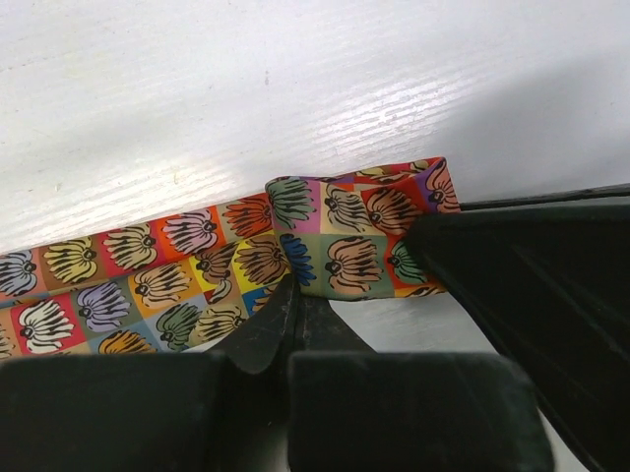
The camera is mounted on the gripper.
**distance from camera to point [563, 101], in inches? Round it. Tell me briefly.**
Point [563, 101] is at a depth of 6 in.

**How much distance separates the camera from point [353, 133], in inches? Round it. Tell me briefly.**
The z-distance from the camera to point [353, 133] is 6 in.

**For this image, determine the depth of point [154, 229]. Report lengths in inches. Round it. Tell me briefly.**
Point [154, 229] appears at a camera distance of 5 in.

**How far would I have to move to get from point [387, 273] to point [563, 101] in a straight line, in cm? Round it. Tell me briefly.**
Straight-line distance, point [387, 273] to point [563, 101]: 11 cm.

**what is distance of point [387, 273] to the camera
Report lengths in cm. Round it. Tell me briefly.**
The z-distance from the camera to point [387, 273] is 12 cm.

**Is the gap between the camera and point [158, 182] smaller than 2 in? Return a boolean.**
False

